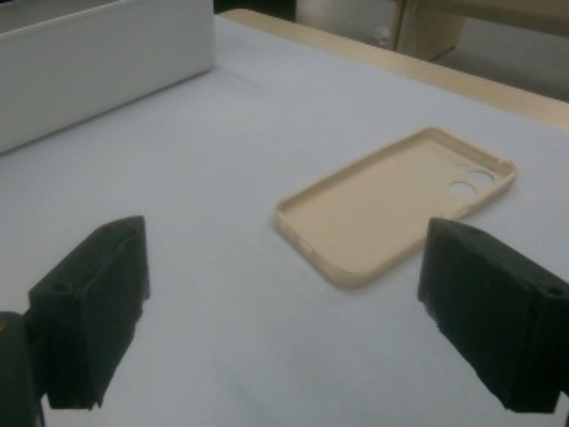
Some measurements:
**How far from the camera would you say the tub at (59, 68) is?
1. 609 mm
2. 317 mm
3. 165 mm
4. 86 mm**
2

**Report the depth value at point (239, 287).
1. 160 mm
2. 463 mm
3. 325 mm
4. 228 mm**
4

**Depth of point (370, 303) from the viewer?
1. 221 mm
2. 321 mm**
1

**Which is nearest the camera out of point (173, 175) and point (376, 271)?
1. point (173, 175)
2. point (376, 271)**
2

